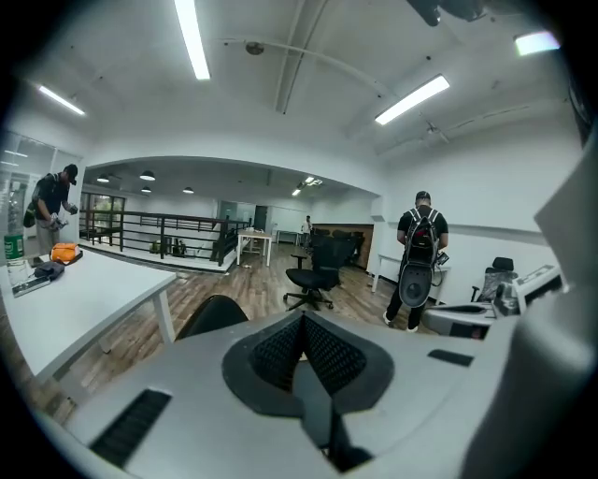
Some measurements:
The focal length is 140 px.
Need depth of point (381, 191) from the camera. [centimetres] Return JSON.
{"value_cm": 320.9}

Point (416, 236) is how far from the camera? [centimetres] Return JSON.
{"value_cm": 121.3}

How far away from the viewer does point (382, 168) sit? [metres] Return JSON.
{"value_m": 3.154}

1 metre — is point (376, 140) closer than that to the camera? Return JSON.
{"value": false}

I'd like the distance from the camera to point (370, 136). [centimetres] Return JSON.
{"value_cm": 256.8}

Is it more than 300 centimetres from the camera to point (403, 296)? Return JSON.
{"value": false}

